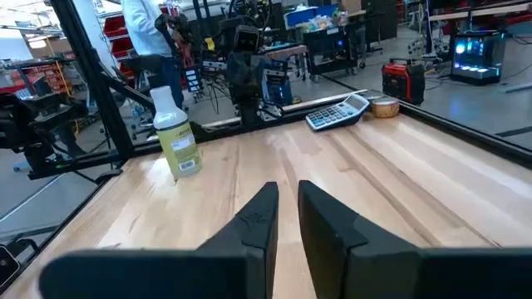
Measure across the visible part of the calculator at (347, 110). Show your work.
Real span ~ 14.4 cm
Edges: (311, 128), (368, 101)
Span in the image = sqrt((368 - 311)**2 + (128 - 101)**2) = 63 px
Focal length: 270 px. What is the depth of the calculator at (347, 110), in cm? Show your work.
Depth = focal length * real span / span in the image = 270 * 14.4 / 63 = 61.7 cm
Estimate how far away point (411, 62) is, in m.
2.546
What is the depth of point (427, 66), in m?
3.471
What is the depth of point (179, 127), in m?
0.521
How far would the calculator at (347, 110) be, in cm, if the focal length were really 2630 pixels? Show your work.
Depth = focal length * real span / span in the image = 2630 * 14.4 / 63 = 601.1 cm
